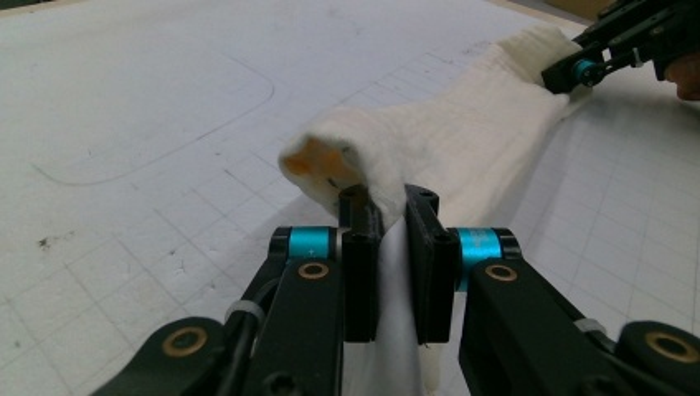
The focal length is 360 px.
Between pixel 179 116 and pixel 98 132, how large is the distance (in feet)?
0.143

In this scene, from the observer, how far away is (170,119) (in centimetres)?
21.6

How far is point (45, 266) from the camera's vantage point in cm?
14.4

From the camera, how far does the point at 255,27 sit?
1.039 ft

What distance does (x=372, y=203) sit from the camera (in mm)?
104

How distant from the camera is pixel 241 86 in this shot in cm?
24.9

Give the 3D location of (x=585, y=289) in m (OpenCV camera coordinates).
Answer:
(0.107, 0.042, 0.162)

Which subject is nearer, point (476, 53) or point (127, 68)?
point (127, 68)

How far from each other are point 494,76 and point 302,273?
25.7 centimetres

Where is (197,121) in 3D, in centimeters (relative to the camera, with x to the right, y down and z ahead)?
(-9.3, -4.7, 21.7)

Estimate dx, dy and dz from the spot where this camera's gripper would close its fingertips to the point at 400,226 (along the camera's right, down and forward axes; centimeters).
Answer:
(0.5, 0.1, -1.2)

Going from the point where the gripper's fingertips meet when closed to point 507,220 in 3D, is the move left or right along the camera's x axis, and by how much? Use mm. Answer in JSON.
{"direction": "right", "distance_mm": 73}

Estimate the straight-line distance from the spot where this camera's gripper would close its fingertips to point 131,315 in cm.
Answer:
10.1

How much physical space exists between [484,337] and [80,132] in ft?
0.753

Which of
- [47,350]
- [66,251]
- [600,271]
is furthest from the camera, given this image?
[600,271]

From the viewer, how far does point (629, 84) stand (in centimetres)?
31.9

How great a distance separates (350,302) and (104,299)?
111 millimetres

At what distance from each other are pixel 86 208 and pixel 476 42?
0.344 meters

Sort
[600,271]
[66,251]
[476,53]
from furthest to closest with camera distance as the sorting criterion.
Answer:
[476,53] > [600,271] > [66,251]

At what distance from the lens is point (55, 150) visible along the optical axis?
188 mm

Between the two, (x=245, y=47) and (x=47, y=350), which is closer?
(x=47, y=350)

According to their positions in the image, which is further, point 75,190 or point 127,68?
point 127,68

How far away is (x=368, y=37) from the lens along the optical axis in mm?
327

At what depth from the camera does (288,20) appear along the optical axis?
0.336 metres

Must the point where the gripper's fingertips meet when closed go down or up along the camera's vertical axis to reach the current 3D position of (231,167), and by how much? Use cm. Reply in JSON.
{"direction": "up", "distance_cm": 2.4}

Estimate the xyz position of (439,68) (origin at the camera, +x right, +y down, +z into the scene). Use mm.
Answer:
(75, -109, 299)

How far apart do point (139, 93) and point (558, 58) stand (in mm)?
300
